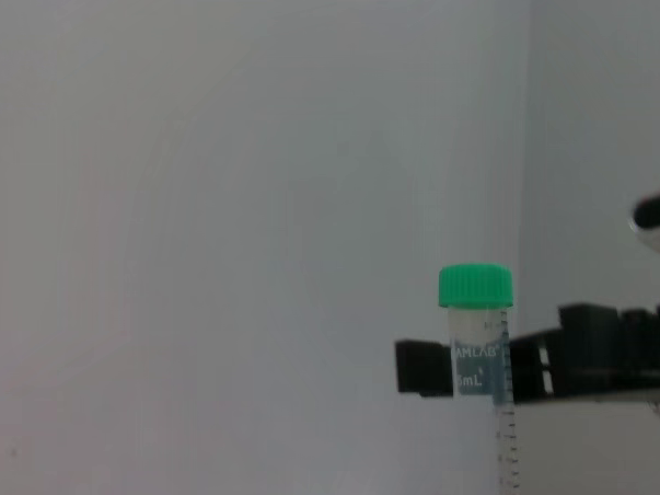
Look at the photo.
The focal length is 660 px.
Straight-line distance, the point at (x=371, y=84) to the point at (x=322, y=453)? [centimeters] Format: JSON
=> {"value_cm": 33.9}
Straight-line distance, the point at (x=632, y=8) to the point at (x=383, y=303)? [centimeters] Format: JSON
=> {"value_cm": 45.8}
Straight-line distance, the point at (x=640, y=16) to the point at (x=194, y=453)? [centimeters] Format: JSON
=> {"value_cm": 66.5}
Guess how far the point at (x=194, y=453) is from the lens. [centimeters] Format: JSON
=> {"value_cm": 47.6}
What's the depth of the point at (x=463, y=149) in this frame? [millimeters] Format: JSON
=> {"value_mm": 738}
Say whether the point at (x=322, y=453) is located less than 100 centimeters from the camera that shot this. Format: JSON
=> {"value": true}
